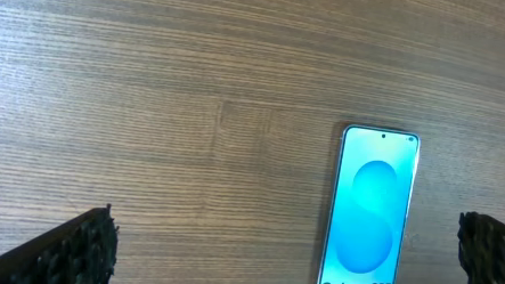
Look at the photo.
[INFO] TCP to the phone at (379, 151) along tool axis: 0.184 m.
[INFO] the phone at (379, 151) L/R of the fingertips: Right.
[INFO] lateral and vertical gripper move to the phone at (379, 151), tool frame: 0.069 m right, 0.099 m down.
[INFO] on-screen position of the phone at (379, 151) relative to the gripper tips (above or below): Above.
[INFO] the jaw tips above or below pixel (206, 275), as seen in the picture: Above.
